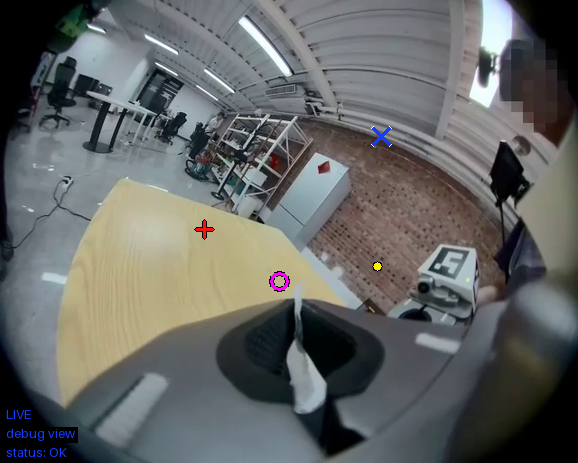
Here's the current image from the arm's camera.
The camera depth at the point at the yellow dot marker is 1.57 m.
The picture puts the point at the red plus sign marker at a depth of 0.29 m.
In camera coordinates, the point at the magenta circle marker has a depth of 0.33 m.
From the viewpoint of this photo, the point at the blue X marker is 1.60 m away.
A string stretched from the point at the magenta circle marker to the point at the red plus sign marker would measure 0.22 m.
